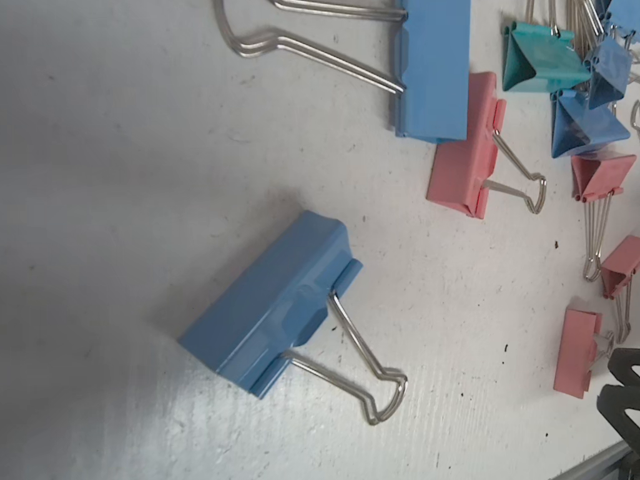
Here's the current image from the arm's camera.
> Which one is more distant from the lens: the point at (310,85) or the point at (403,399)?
The point at (403,399)
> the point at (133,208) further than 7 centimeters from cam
Yes
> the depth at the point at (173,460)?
Approximately 13.2 centimeters
